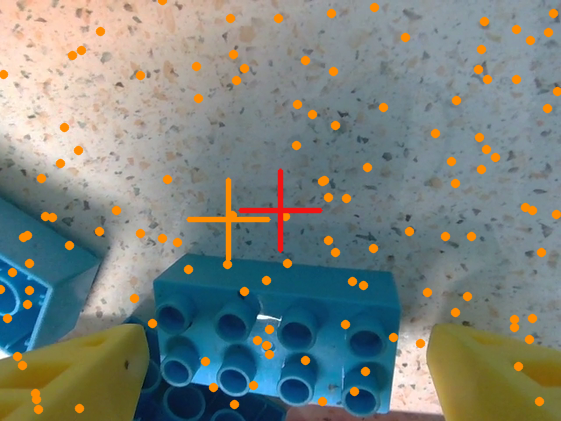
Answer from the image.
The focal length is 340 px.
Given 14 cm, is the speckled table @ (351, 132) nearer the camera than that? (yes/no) Yes.
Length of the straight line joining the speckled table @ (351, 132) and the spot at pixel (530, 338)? About 7.6 cm.
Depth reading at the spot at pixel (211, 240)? About 10.6 cm.
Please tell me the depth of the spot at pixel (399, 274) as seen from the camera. About 9.7 cm.
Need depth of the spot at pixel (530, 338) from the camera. About 9.4 cm.
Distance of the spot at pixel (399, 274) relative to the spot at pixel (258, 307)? About 4.1 cm.
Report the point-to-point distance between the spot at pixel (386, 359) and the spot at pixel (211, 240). About 5.9 cm.
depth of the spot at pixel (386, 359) About 8.4 cm.
